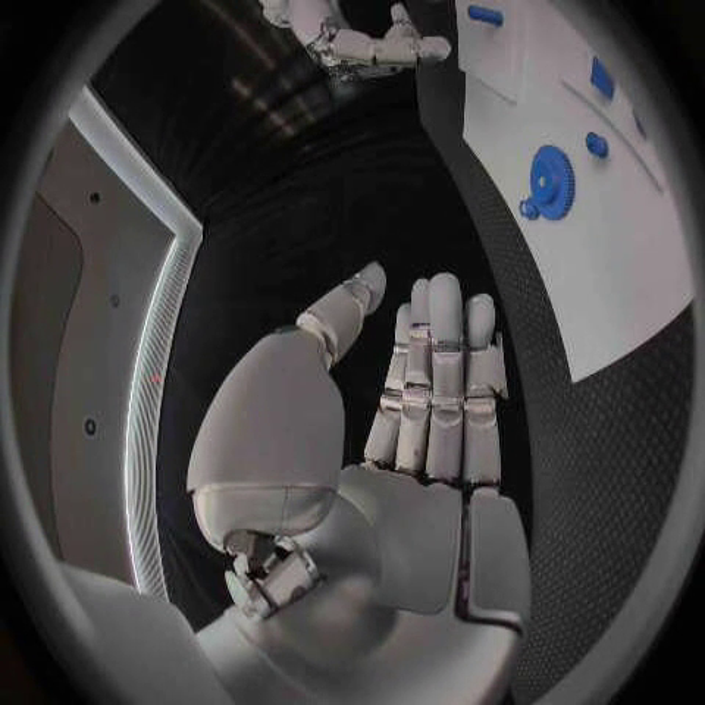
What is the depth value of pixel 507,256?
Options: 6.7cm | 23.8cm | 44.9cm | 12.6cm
23.8cm
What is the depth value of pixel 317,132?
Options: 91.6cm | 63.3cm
91.6cm
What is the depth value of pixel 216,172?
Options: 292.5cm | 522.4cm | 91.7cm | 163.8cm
91.7cm
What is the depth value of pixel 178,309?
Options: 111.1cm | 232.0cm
111.1cm
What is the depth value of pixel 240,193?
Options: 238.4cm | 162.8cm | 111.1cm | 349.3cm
111.1cm
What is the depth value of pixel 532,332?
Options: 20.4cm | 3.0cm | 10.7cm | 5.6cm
20.4cm
